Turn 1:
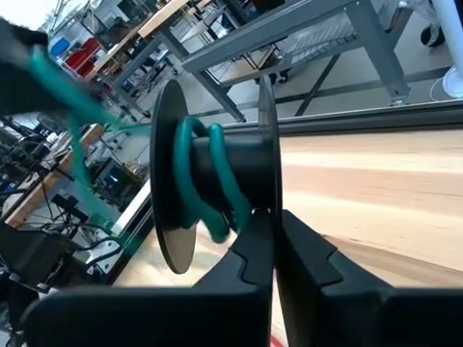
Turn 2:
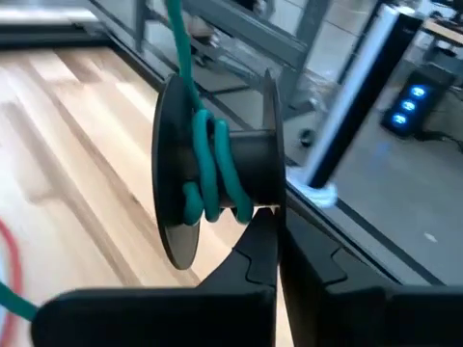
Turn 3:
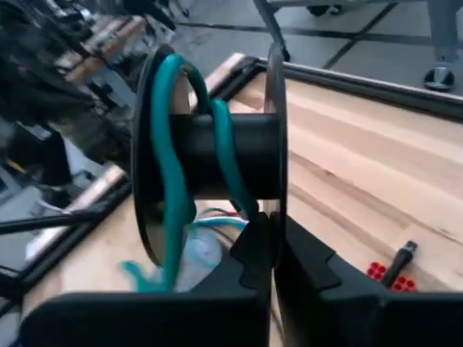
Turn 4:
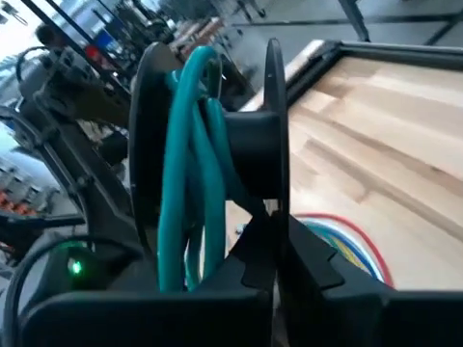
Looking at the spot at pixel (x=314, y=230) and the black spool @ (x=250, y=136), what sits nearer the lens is the black spool @ (x=250, y=136).
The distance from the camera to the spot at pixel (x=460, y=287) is 25.9 centimetres.
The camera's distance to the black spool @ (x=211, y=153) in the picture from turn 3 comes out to 10.2 centimetres.
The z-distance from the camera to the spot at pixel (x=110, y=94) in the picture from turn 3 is 223.5 centimetres.
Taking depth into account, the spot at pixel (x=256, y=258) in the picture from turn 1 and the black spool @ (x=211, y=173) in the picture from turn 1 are 4.9 centimetres apart.
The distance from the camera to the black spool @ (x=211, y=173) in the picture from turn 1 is 11.3 centimetres.
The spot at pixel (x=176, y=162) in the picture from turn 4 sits 8.3 centimetres from the camera.
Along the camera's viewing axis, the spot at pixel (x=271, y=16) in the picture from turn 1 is 132.7 centimetres out.
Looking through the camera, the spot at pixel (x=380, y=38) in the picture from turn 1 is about 114.1 centimetres away.
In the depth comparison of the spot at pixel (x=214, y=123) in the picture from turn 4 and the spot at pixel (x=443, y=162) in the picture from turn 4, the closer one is the spot at pixel (x=214, y=123) in the picture from turn 4.
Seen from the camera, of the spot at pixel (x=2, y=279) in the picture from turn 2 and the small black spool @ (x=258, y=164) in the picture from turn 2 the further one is the spot at pixel (x=2, y=279) in the picture from turn 2.
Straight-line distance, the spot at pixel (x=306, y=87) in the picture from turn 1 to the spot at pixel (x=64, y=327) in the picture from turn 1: 239.2 centimetres.
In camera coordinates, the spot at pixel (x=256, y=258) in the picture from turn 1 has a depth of 6.9 centimetres.
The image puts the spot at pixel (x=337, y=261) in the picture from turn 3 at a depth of 6.8 centimetres.
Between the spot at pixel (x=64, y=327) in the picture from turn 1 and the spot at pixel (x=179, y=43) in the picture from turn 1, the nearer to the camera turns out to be the spot at pixel (x=64, y=327) in the picture from turn 1.
